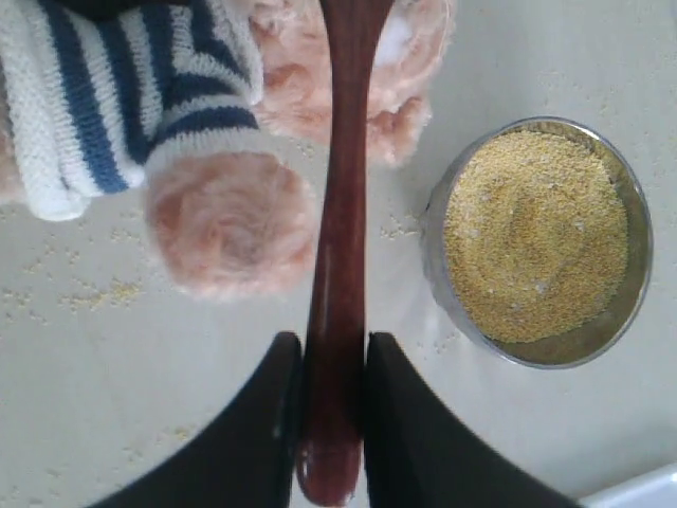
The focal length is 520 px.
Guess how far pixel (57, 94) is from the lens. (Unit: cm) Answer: 15.5 centimeters
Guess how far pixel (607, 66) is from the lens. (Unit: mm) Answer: 384 millimeters
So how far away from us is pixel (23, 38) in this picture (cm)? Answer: 14.8 centimeters
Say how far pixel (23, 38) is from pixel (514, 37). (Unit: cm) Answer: 30.9 centimeters
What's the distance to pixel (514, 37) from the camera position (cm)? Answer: 36.1 centimeters
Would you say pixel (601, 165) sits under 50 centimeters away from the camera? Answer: yep
